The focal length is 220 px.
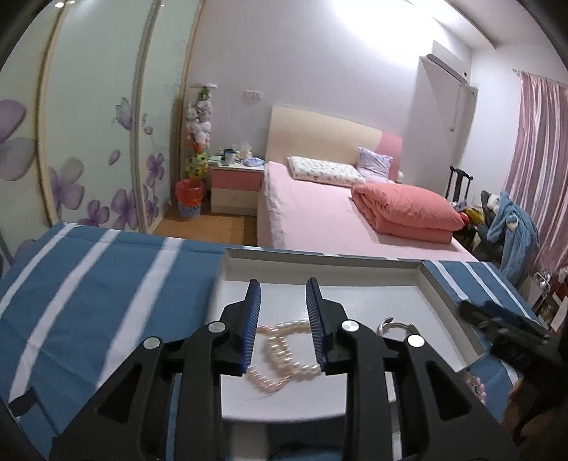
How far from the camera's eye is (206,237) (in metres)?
1.613

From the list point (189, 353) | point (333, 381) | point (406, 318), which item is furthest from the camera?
point (406, 318)

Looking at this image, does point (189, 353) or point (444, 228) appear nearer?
point (189, 353)

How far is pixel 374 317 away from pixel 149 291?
0.287 metres

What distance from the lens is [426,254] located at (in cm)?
105.4

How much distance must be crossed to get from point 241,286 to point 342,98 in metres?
2.206

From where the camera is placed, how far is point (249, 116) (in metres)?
1.862

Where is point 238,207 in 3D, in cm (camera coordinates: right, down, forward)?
(-40.6, -20.5, 193.9)

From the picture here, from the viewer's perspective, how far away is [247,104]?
1.799m

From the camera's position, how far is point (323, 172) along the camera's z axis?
1736mm

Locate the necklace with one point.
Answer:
[284, 355]

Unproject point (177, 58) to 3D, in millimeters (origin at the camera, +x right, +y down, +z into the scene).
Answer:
(-887, -1445, 1252)

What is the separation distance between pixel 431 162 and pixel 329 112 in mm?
1536

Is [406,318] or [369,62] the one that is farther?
[369,62]

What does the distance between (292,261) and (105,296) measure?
25.7 cm

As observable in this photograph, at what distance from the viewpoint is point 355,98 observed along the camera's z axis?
1859 millimetres

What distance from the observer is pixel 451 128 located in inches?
80.83

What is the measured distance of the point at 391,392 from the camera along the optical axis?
0.148m
